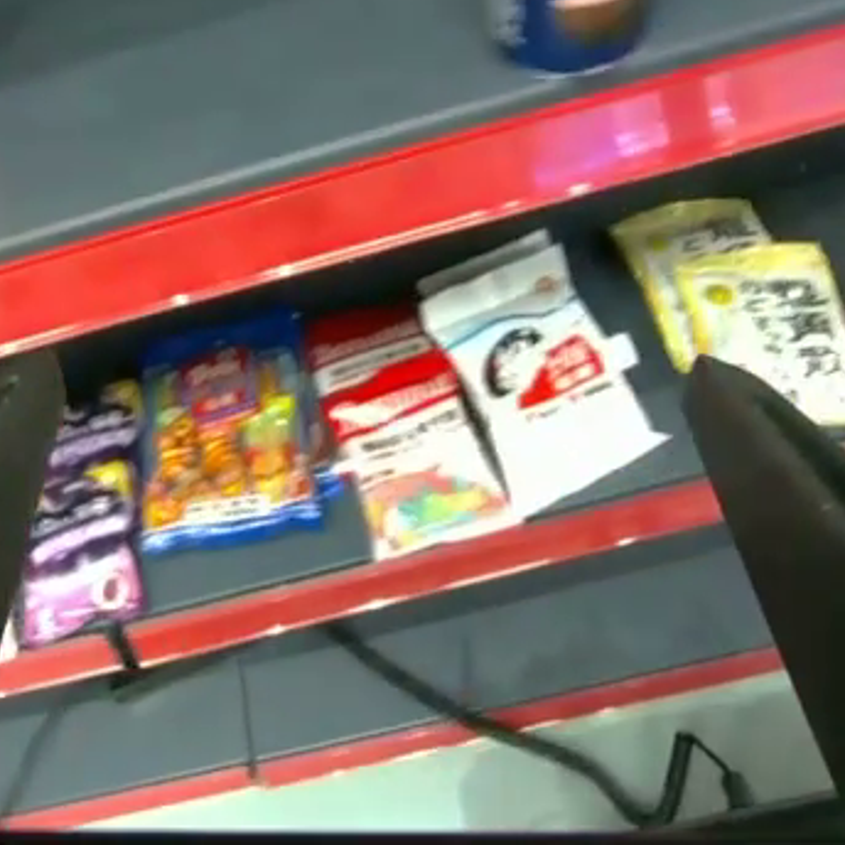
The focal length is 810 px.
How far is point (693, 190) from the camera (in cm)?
77.5
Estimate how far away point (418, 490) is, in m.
0.669
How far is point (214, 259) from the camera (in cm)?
34.7
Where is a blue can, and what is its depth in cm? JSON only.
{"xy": [568, 6], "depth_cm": 30.6}
